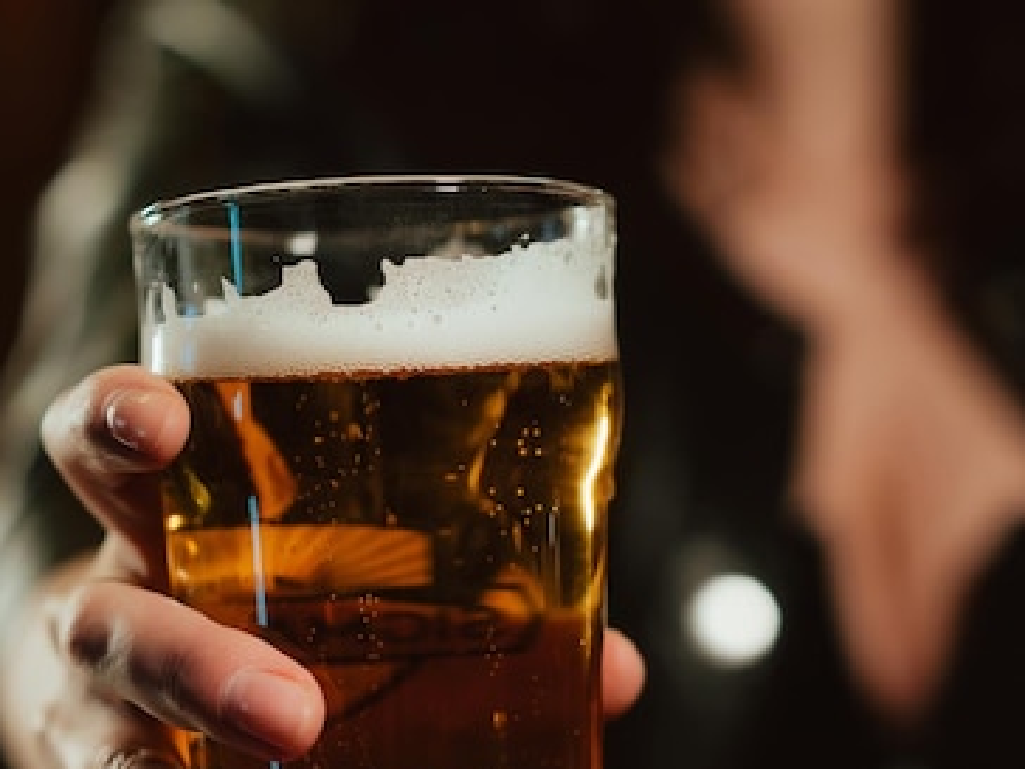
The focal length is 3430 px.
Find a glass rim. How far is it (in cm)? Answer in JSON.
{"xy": [370, 184], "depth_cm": 58.4}
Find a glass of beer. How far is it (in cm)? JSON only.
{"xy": [401, 590], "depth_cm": 59.1}
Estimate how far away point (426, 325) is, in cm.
59.6
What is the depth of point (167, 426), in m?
0.583
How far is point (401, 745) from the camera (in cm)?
59.7
